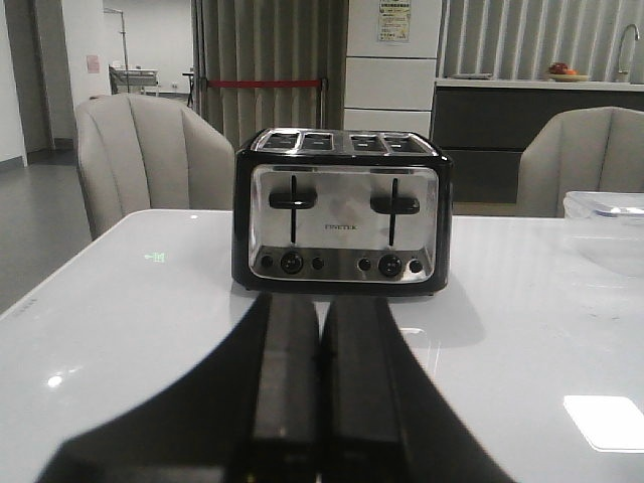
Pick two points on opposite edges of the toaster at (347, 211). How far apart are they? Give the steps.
True span ≈ 25.0 cm
Edge pixels: (233, 208), (449, 215)
Apparent span = √((449 - 233)² + (215 - 208)²) = 216 px
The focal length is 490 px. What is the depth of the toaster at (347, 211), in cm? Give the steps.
Depth = focal length × true span / apparent span = 490 × 25.0 / 216 = 56.7 cm
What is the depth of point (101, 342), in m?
0.495
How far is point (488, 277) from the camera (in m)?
0.676
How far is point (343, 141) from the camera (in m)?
0.671
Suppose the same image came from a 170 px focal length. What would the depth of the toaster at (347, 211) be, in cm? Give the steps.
Depth = focal length × true span / apparent span = 170 × 25.0 / 216 = 19.7 cm
